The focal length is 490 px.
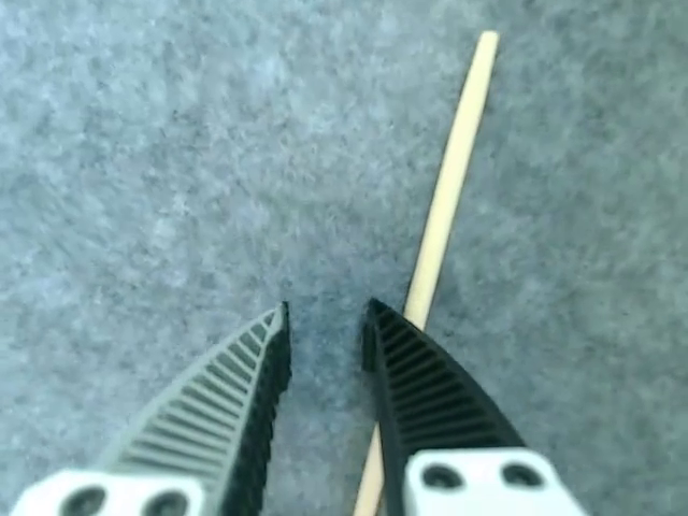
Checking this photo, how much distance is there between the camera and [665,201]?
12.9 cm

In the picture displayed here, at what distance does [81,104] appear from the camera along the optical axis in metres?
0.127

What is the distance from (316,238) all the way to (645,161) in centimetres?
8.8

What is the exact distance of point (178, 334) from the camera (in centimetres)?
14.7

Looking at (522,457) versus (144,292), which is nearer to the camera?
(522,457)

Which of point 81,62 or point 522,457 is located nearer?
point 522,457

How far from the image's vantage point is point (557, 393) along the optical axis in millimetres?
148

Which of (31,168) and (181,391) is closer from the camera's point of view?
(181,391)

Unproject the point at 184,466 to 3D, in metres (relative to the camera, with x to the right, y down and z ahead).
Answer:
(-0.025, 0.035, 0.081)

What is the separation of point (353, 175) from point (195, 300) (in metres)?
0.059

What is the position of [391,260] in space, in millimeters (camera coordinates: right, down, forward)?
(16, 2, 139)

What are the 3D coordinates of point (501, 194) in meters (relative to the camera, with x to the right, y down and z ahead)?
(0.043, -0.016, 0.129)

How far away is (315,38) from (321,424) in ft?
0.366

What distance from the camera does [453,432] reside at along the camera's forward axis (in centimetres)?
8.8

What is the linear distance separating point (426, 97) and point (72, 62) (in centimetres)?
9.0

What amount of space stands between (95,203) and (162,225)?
0.019 meters

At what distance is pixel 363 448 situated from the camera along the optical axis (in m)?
0.157

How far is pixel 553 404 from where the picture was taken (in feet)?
0.490

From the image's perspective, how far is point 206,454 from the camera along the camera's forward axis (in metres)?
0.084

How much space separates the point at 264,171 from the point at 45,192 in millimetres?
61

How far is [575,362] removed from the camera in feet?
0.475
